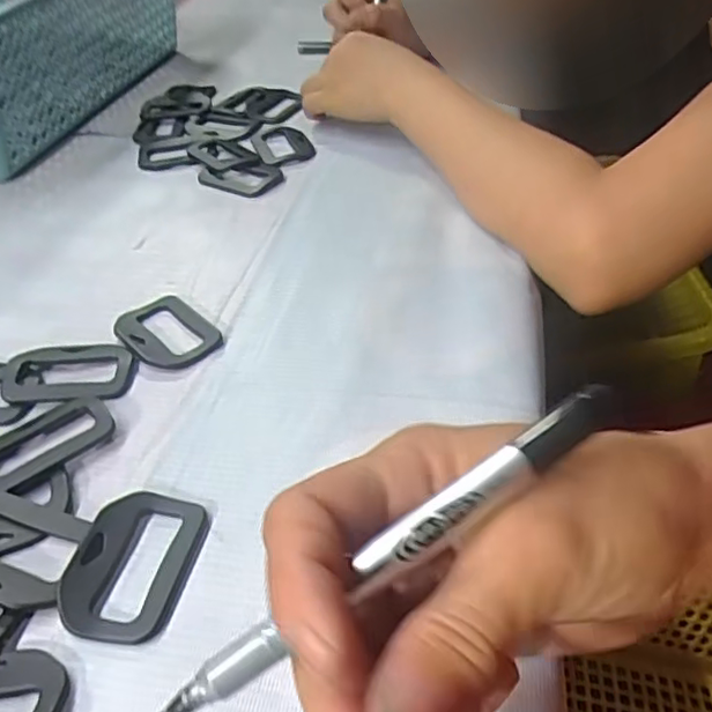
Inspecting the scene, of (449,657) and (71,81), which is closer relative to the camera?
(449,657)

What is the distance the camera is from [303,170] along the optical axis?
51.2cm

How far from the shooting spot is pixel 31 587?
0.833 feet

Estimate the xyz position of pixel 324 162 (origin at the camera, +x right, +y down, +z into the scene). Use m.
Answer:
(-0.024, -0.146, 0.523)

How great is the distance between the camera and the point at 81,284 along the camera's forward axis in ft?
1.377

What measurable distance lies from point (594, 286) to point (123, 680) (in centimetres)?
29.1

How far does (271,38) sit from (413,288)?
608 millimetres

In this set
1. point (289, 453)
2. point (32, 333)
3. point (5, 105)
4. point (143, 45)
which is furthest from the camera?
point (143, 45)

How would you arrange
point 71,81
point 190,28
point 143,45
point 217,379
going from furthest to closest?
point 190,28
point 143,45
point 71,81
point 217,379

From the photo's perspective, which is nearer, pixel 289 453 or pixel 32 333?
pixel 289 453

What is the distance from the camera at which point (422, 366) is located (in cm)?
34.4

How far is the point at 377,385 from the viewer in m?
0.336

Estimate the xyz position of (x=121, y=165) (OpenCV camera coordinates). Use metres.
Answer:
(-0.182, -0.148, 0.539)

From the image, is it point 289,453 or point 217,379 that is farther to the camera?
point 217,379

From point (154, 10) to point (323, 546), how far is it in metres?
0.656

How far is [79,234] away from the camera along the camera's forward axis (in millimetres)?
461

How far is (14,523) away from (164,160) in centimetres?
33.5

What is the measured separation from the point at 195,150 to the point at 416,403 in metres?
0.314

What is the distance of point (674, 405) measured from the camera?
59.1 centimetres

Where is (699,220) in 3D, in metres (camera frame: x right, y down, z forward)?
(0.182, -0.072, 0.368)

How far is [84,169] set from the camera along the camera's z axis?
54.0 cm

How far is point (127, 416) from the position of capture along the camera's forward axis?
1.078ft

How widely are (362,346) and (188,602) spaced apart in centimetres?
15.4
